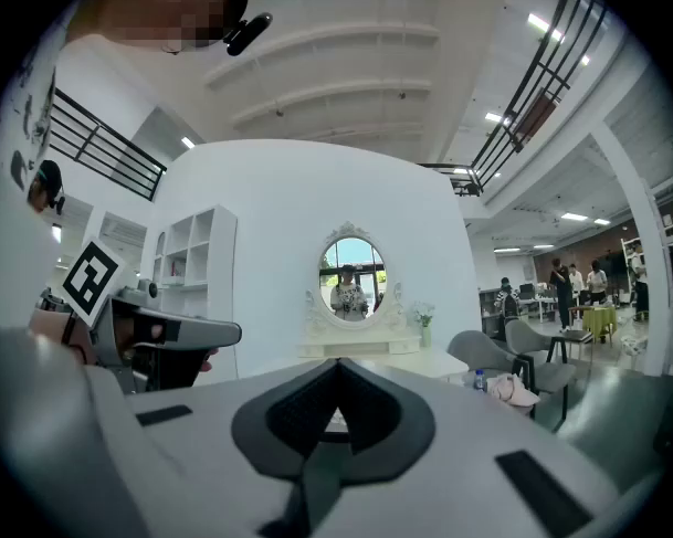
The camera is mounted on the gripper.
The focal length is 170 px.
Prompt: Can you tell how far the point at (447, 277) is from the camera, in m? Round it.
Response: 1.03 metres

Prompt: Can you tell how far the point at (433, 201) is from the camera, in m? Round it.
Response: 1.14 metres

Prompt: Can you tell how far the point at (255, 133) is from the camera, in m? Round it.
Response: 3.60 metres

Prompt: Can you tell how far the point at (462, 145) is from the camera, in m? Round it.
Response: 3.19 metres

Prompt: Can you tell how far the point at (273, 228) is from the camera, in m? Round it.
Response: 1.21 metres

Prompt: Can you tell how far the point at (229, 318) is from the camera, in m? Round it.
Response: 1.12 metres

